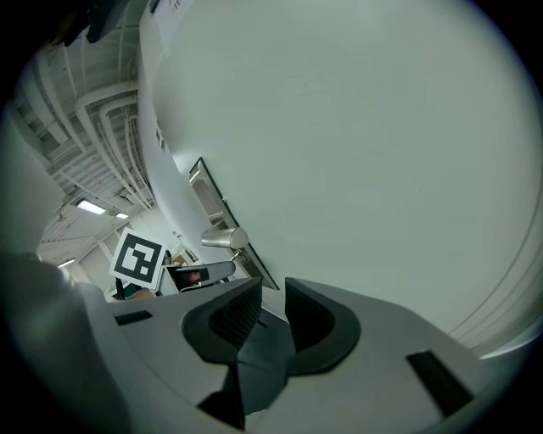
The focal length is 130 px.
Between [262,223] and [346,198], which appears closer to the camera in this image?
[346,198]

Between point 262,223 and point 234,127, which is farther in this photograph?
point 262,223

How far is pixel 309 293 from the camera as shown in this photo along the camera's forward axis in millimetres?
76

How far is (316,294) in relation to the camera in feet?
0.24

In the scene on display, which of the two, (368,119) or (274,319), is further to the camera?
(274,319)

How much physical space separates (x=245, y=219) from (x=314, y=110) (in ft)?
0.57

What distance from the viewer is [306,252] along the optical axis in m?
0.17

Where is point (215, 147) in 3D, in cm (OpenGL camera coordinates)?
(-8.2, 9.5, -15.8)

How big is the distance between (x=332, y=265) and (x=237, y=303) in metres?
0.13

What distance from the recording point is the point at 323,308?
0.06 metres

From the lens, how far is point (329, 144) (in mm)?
91

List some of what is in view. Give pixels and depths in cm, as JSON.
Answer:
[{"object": "handle", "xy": [223, 239], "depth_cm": 13.5}]

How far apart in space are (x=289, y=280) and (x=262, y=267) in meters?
0.18

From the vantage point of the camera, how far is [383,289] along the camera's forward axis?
0.422 feet

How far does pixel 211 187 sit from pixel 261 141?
0.415 feet

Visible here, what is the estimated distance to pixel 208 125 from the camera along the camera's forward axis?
0.468 ft

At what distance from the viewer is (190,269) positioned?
16.4 centimetres

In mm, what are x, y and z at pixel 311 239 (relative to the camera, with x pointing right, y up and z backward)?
(46, -29, -153)
